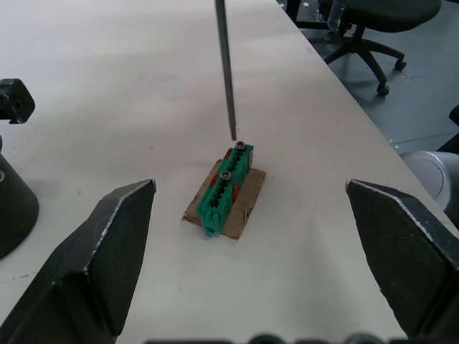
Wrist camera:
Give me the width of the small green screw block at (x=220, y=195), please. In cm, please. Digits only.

1.4

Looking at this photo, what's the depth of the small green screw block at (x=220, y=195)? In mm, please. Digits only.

127

